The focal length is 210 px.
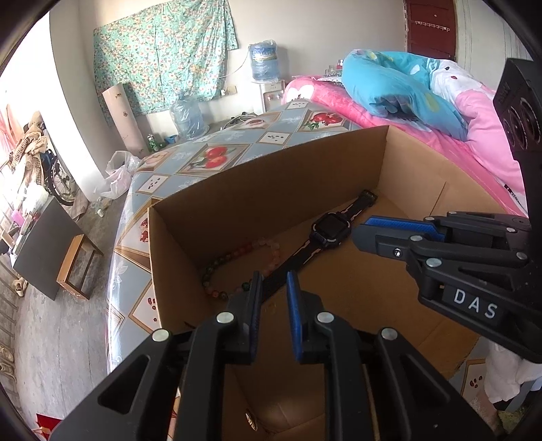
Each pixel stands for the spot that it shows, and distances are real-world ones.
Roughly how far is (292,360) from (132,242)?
11.63 inches

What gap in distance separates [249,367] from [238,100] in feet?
7.064

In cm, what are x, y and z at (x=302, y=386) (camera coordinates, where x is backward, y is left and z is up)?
(-15.1, -2.9, -14.6)

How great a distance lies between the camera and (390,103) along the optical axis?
1.223ft

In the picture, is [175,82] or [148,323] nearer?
[148,323]

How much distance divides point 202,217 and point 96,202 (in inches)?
65.87

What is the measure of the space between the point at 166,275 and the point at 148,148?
6.755 ft

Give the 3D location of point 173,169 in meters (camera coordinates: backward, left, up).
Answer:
(-0.421, 0.220, 0.133)

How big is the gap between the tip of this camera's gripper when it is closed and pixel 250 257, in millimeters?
119

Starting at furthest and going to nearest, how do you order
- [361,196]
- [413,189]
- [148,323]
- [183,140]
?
[183,140] → [361,196] → [413,189] → [148,323]

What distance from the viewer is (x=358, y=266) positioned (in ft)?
0.732

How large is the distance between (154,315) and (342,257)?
0.237m

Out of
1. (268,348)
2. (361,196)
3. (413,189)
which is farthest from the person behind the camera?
(361,196)

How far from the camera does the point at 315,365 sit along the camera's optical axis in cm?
16.3

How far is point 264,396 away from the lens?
0.148 m

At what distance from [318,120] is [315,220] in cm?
33.6

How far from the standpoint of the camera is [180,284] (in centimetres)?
15.8

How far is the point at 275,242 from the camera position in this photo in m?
0.253

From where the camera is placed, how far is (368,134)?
21.6 cm

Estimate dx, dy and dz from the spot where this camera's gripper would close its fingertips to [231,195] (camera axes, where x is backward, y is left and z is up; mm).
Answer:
(-70, 39, 67)

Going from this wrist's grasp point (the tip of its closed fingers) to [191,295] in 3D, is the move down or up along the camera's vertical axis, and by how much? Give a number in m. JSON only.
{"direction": "down", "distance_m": 0.026}

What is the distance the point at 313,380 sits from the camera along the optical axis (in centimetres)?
15.4

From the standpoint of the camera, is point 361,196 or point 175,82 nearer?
point 361,196

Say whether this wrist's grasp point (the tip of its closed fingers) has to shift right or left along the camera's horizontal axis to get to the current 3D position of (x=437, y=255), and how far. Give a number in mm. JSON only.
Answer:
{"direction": "right", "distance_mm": 90}

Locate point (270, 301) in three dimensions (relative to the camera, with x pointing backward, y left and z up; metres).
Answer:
(-0.211, 0.001, -0.077)

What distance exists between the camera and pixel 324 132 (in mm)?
431
